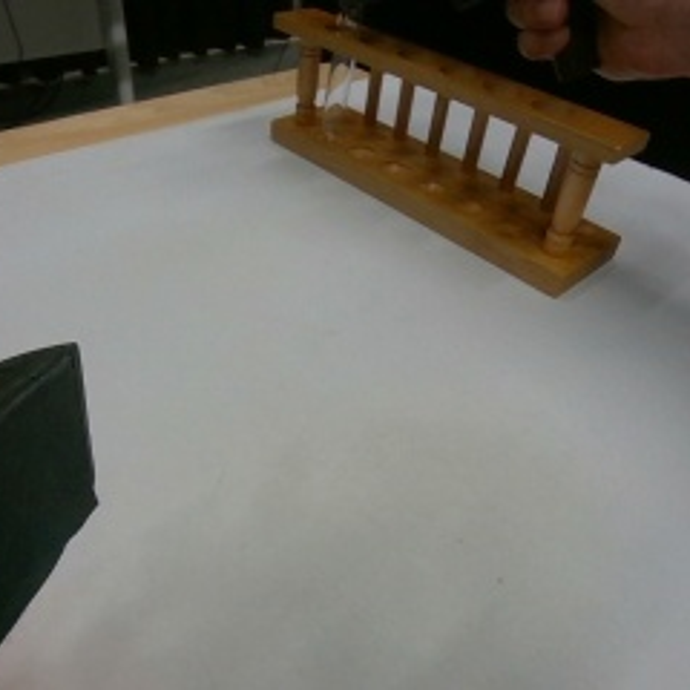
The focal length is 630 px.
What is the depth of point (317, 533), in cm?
21.8
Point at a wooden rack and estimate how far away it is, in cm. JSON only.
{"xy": [527, 234], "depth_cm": 35.7}
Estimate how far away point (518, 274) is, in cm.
34.7
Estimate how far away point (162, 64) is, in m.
2.260
